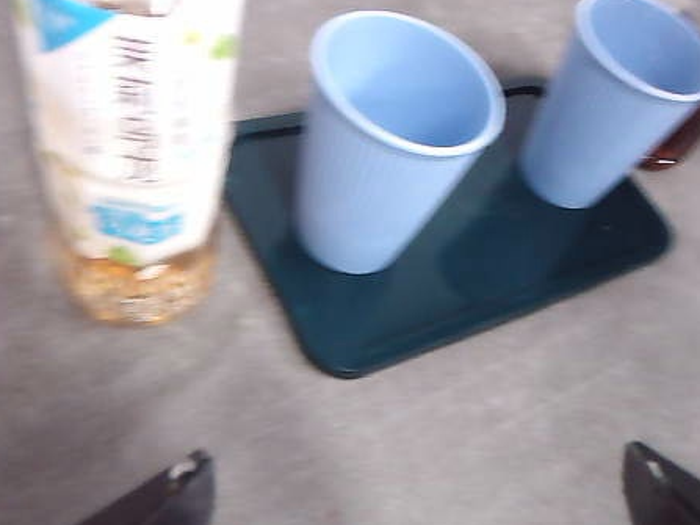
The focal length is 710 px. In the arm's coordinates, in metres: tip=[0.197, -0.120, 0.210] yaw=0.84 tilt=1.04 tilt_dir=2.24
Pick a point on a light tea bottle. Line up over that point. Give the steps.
Light tea bottle: pixel (127, 110)
Going straight down, the gripper lands: below the image
Gap right in the image ~ -0.079 m
Gap up in the image ~ 0.123 m
Image right, in the arm's axes = (cos(yaw), sin(yaw)) = (cos(0.84), sin(0.84)) = (0.667, 0.745)
Image up, in the arm's axes = (-sin(yaw), cos(yaw)) = (-0.745, 0.667)
Move = gap right * image right + gap up * image up = -0.079 * (0.667, 0.745) + 0.123 * (-0.745, 0.667) = (-0.144, 0.023) m
New position = tip + move = (0.197, -0.120) + (-0.144, 0.023) = (0.053, -0.097) m
Length of the move = sqrt((-0.144)**2 + 0.023**2) = 0.146 m
Already lined up (within 0.02 m)? 0.146 >= 0.02, so no
